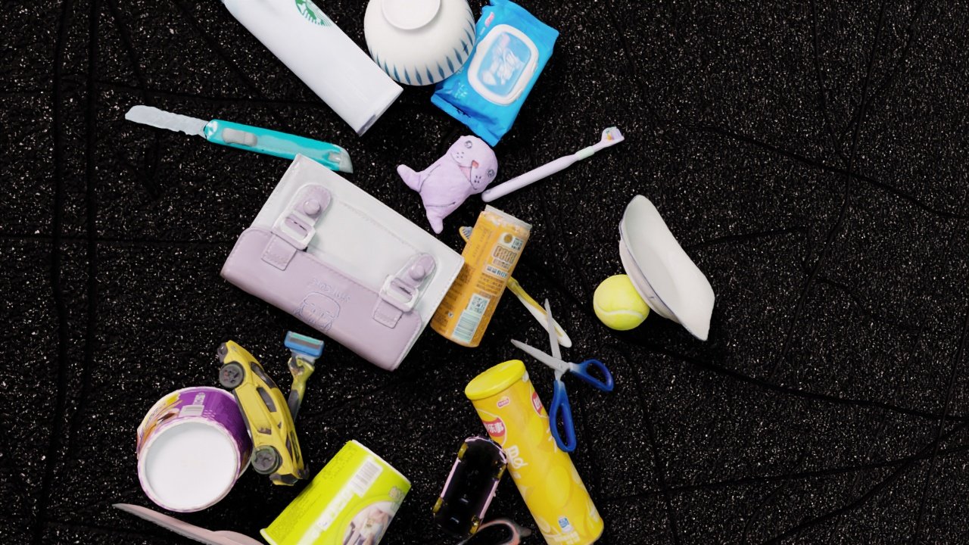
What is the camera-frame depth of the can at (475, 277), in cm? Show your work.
Opposite edges: (507, 213), (449, 340)
Physical span across the view: about 14.9 cm
Span in pixels = sqrt((507 - 449)^2 + (340 - 213)^2) = 140 px
Focal length: about 690 px
Distance from the camera = focal length * physical span / span in pixels = 690 * 14.9 / 140 = 73.4 cm
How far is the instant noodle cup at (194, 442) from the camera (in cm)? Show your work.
Opposite edges: (194, 386), (194, 511)
Physical span across the view: about 11.7 cm
Span in pixels = 511 - 386 = 125 px
Distance from the camera = focal length * physical span / span in pixels = 690 * 11.7 / 125 = 64.6 cm
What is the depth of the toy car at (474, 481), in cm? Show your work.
Opposite edges: (491, 440), (449, 535)
Physical span across the view: about 11.3 cm
Span in pixels = sqrt((491 - 449)^2 + (535 - 440)^2) = 104 px
Distance from the camera = focal length * physical span / span in pixels = 690 * 11.3 / 104 = 75.0 cm
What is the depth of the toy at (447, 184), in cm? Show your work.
Opposite edges: (421, 198), (494, 152)
Physical span across the view: about 9.5 cm
Span in pixels = sqrt((494 - 421)^2 + (198 - 152)^2) = 86 px
Distance from the camera = focal length * physical span / span in pixels = 690 * 9.5 / 86 = 76.2 cm
